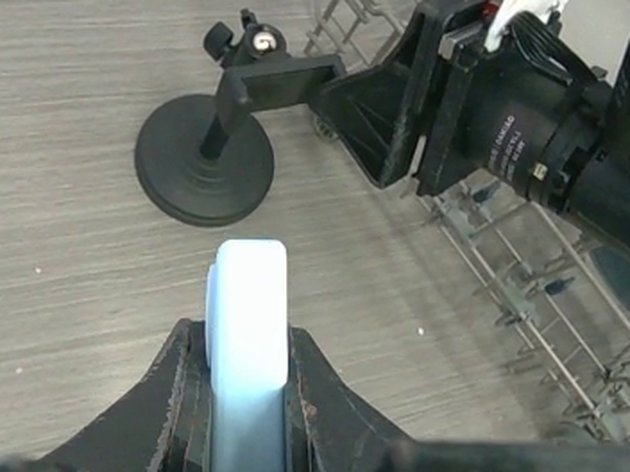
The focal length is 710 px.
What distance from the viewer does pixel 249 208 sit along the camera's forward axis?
555 mm

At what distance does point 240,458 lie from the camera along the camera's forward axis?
0.10m

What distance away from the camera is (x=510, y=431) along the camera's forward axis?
1.921ft

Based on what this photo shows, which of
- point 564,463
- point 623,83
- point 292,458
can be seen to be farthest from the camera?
point 623,83

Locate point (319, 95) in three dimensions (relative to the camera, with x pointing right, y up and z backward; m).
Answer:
(0.002, 0.079, -0.401)

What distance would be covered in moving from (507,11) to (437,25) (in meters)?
0.03

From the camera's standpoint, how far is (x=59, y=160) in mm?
523

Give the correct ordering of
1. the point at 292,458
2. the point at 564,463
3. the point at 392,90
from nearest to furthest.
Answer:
the point at 564,463, the point at 292,458, the point at 392,90

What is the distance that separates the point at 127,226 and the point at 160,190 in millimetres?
37

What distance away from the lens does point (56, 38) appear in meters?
0.55

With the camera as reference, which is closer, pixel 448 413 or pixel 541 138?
pixel 541 138

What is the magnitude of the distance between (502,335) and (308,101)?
30.3cm

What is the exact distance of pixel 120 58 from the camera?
568 mm

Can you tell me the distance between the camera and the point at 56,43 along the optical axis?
552 millimetres

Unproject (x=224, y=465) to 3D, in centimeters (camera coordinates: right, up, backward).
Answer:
(-1.3, -3.2, -9.6)

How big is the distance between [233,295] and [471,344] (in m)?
0.52

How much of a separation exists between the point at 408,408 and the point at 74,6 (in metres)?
0.42

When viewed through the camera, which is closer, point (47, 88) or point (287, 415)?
point (287, 415)

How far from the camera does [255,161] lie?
56.5 cm

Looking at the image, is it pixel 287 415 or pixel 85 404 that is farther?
pixel 85 404

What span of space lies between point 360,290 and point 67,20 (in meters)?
0.33

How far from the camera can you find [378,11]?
18.74 inches

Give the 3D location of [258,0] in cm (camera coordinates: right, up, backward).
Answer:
(-5.1, 21.1, -63.2)
